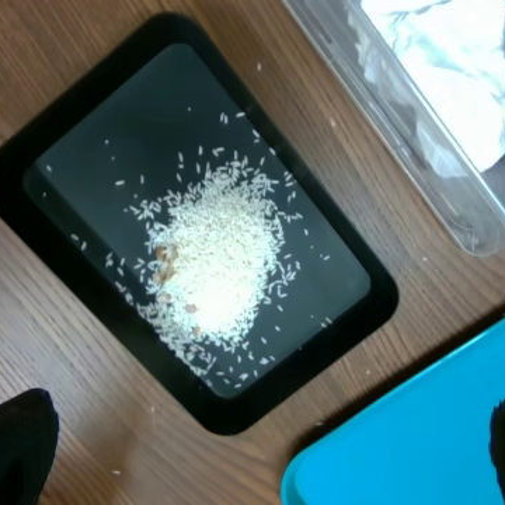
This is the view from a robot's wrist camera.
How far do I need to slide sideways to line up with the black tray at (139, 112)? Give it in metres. 0.104 metres to the left
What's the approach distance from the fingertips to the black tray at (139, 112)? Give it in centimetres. roughly 28.2 centimetres
